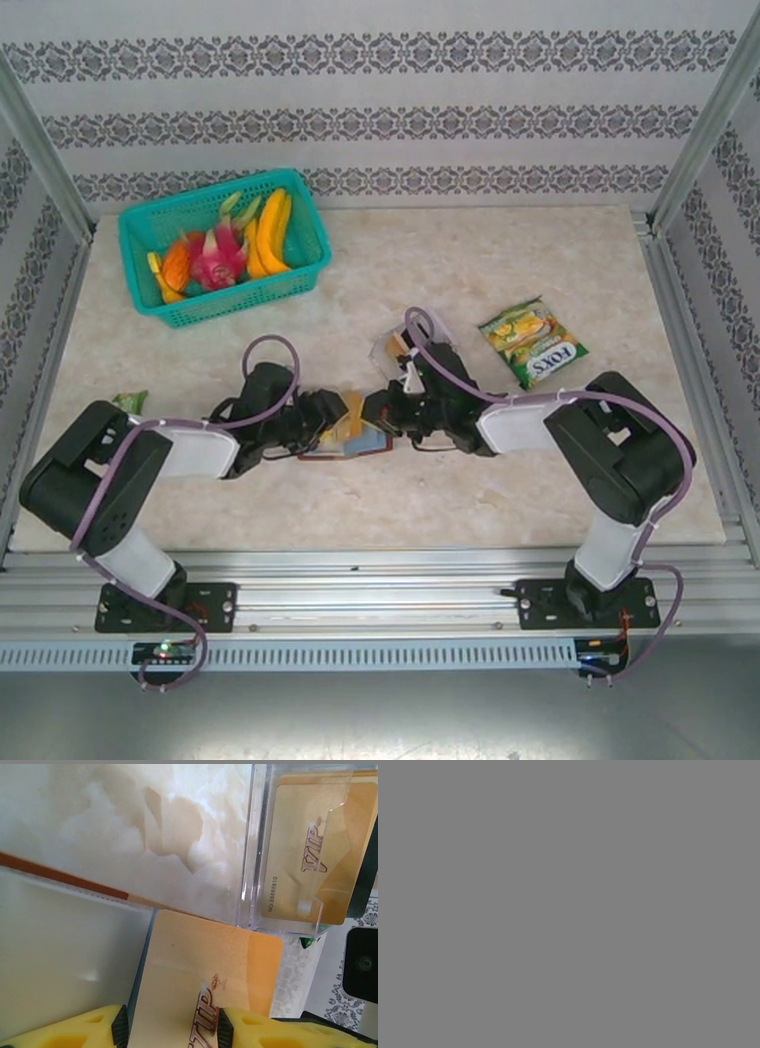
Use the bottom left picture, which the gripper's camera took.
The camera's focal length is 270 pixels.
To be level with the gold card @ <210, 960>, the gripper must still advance 9 millimeters.
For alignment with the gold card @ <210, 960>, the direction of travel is right.
